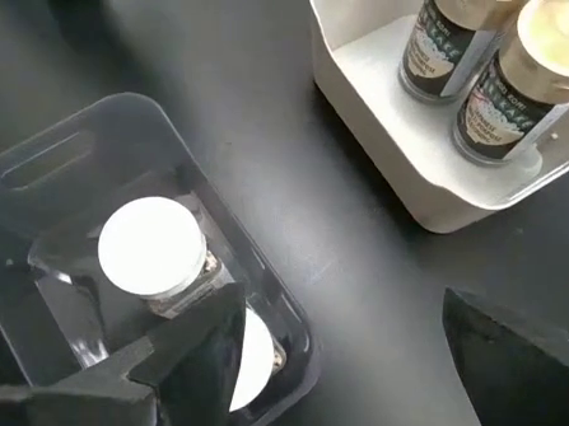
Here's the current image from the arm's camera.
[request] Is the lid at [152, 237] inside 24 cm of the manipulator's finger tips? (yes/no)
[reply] yes
